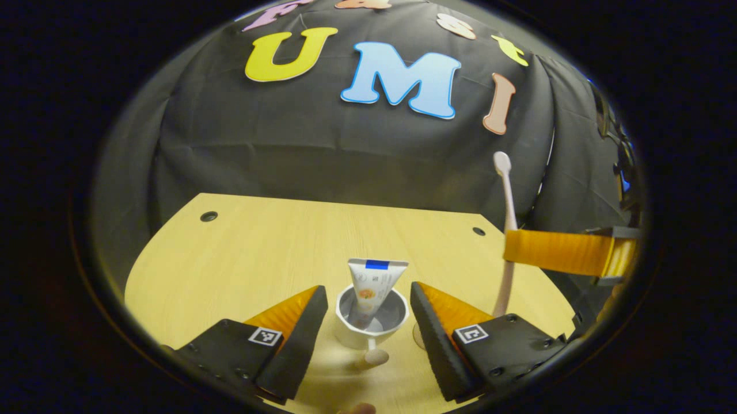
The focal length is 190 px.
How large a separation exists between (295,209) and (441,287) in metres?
0.436

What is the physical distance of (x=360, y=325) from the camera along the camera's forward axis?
0.546ft

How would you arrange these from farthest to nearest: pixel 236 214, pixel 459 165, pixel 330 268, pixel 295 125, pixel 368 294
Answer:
pixel 459 165 → pixel 295 125 → pixel 236 214 → pixel 330 268 → pixel 368 294

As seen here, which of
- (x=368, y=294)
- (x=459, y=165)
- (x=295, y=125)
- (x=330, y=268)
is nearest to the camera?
(x=368, y=294)

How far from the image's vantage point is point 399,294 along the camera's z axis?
184 mm

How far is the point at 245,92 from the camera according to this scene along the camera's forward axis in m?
0.388

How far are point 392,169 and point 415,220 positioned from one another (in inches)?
7.96

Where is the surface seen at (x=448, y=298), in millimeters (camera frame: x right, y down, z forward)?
(57, 70, 107)

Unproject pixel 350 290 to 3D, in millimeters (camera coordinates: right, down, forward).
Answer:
(-19, 96, 178)

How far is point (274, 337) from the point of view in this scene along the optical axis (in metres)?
0.059

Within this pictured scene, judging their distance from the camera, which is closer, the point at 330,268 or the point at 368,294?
the point at 368,294

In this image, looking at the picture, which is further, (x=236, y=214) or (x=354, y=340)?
(x=236, y=214)

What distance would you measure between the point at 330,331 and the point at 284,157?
556 millimetres

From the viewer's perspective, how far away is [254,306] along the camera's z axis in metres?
0.211

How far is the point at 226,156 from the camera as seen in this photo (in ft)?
1.611

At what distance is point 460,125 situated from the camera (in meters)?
0.560

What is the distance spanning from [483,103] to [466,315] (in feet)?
2.654

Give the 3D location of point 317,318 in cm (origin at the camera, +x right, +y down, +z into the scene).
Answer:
(-3.6, 8.8, 10.9)

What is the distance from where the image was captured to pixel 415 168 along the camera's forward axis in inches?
23.69

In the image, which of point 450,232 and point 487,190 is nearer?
point 450,232

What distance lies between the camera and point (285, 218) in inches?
17.47

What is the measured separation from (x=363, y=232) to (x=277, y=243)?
0.691 ft

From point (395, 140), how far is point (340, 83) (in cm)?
28.7
